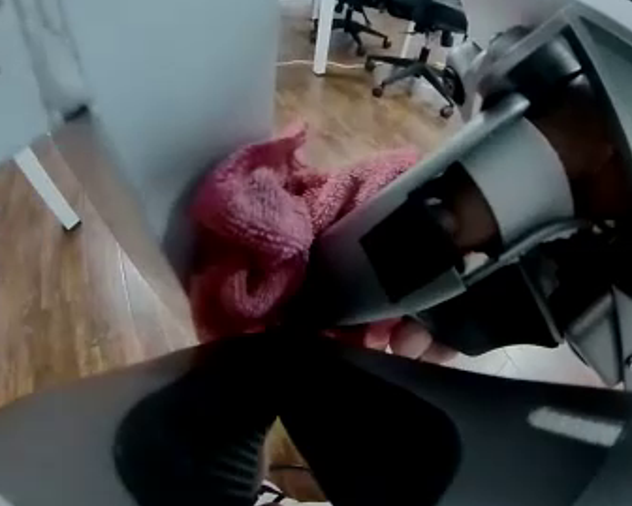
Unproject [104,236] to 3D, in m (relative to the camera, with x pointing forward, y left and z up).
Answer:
(0.726, 0.642, 0.029)

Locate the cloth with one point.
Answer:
[256,222]

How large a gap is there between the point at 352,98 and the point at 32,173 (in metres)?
1.412

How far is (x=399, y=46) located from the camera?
186.9cm

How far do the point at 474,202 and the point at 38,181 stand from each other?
0.918m

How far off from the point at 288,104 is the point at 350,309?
135.3 cm

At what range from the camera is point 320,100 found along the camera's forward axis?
4.254 ft

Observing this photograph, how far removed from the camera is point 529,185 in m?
0.075

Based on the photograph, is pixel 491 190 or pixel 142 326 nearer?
pixel 491 190

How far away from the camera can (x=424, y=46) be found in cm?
133.3

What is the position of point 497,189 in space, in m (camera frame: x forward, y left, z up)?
(0.078, -0.055, 0.017)

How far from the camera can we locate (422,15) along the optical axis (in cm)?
106.1

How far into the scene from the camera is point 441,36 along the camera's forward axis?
123.5 cm

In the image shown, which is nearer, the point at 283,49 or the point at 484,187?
the point at 484,187

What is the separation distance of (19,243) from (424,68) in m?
2.042

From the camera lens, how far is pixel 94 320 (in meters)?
0.605

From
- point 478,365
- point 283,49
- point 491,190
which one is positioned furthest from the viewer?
point 283,49

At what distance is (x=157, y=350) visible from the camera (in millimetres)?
611
